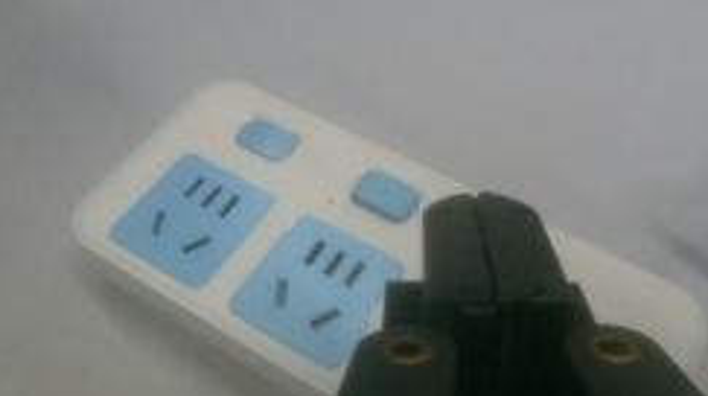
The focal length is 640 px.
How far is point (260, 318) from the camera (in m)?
0.159
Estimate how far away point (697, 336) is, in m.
0.159
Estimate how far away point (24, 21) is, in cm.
25.8
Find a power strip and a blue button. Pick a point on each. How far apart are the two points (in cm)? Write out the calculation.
Power strip: at (249, 222), depth ≈ 17.5 cm
Blue button: at (383, 193), depth ≈ 17.9 cm
Offset across the image ≈ 3.8 cm
Depth offset = 17.9 − 17.5 = 0.4 cm
Total distance = √(offset across the image² + depth offset²) = √(3.8² + 0.4²) = 3.8 cm
